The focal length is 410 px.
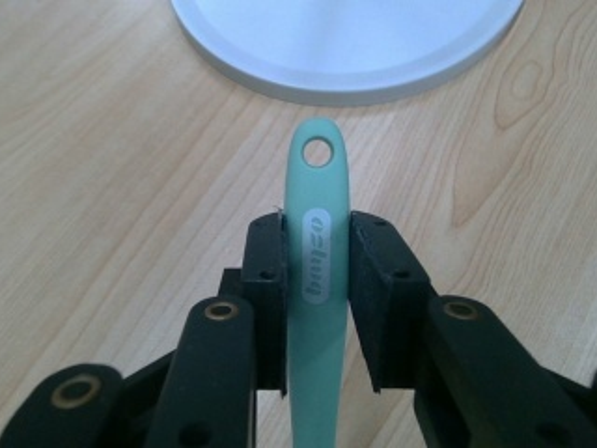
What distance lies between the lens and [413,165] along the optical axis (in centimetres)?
19.9

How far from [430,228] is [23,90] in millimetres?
236

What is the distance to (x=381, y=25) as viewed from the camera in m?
0.214

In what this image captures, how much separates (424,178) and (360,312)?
119 millimetres

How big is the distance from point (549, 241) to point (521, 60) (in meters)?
0.097

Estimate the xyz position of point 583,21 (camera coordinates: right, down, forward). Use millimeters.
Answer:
(149, -106, 220)

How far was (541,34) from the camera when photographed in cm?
21.9

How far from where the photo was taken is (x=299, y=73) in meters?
0.207

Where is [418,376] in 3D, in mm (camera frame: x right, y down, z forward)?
(23, 29, 78)

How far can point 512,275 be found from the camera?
181mm

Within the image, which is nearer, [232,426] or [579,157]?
[232,426]

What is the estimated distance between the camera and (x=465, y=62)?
0.210 m

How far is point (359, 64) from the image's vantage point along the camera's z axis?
20.7 cm

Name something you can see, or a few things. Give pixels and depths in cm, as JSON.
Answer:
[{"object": "mint-green utensil handle", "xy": [316, 271], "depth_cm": 10.9}]

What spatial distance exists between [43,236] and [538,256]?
23.3 centimetres

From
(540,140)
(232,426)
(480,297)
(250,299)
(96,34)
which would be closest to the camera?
(232,426)

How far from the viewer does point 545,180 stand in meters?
0.194

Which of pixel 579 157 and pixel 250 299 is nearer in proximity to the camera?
pixel 250 299
